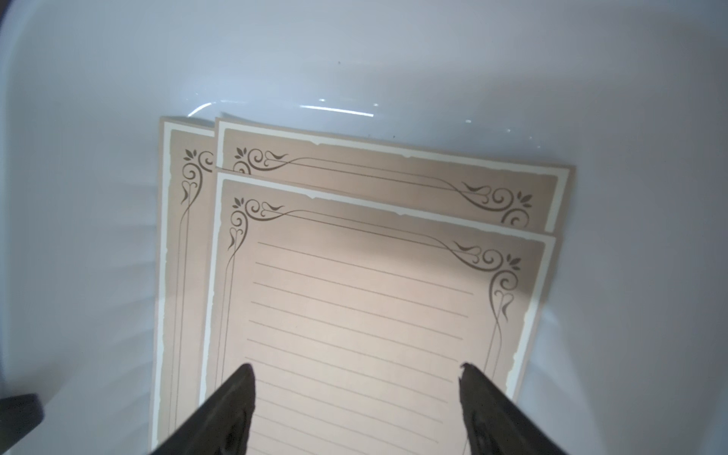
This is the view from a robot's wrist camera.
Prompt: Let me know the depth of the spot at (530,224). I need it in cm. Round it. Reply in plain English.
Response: The distance between the lens and the spot at (530,224) is 12 centimetres.

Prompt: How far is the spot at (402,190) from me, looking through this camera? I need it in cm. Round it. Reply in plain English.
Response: The spot at (402,190) appears at a camera distance of 14 centimetres.

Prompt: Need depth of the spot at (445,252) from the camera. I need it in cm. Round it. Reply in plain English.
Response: The distance between the lens and the spot at (445,252) is 14 centimetres.

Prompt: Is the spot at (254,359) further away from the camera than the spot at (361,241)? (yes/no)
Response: Yes.

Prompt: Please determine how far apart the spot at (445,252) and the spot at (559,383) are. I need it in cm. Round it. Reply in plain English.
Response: The spot at (445,252) and the spot at (559,383) are 9 centimetres apart.

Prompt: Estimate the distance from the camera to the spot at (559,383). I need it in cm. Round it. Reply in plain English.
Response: The spot at (559,383) sits 13 centimetres from the camera.

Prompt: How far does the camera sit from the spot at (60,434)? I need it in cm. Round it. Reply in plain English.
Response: The spot at (60,434) is at a depth of 22 centimetres.

